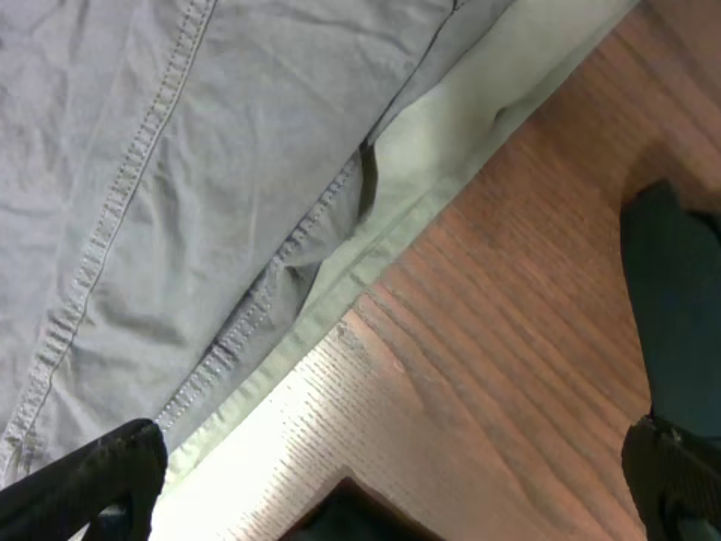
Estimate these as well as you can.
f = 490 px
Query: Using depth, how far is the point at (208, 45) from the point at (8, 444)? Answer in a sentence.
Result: The segment joining the point at (208, 45) and the point at (8, 444) has a length of 21.9 centimetres.
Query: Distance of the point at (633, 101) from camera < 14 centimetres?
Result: No
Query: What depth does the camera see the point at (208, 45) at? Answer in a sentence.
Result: Seen from the camera, the point at (208, 45) lies at a depth of 22.0 centimetres.
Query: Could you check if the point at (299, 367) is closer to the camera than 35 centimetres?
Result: Yes
